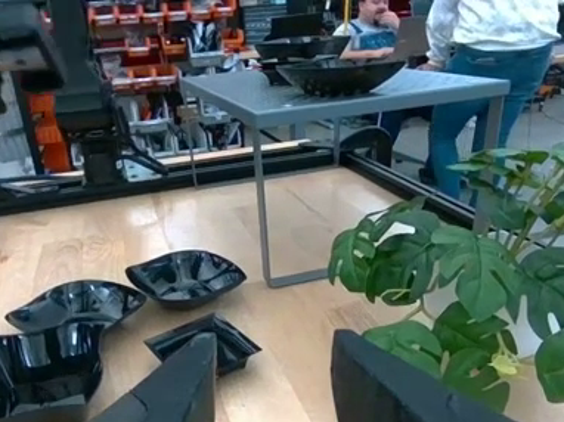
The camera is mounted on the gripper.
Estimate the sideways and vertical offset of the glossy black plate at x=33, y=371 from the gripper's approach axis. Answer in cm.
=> 14.4cm to the left; 12.8cm down.
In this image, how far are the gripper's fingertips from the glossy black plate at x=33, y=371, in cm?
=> 27.1cm.
